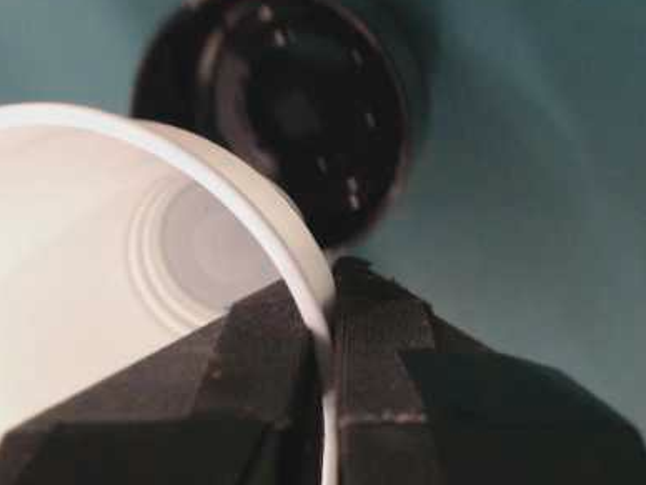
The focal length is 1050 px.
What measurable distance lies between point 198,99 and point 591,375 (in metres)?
0.154

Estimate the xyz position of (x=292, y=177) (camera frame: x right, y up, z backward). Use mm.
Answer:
(-9, 19, -314)

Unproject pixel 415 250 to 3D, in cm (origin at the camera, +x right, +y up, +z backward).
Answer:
(3.0, -0.3, -33.7)

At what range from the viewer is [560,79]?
314 mm

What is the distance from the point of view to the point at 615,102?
31.3 centimetres

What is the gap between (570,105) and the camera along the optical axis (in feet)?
1.035

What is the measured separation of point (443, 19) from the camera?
317 millimetres

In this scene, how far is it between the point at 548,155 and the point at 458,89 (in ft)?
0.113

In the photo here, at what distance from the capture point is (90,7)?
337mm

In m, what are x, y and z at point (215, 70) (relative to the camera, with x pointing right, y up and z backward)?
(-0.030, 0.048, -0.295)

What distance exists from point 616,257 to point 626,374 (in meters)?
0.040

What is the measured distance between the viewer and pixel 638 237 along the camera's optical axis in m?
0.321

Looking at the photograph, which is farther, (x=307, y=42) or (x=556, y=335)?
(x=556, y=335)

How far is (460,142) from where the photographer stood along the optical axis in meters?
0.325

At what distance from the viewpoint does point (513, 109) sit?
0.319 m

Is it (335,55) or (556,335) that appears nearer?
(335,55)

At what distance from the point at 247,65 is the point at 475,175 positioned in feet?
0.261

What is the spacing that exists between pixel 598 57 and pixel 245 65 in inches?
4.12

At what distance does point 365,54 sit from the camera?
30.2 centimetres
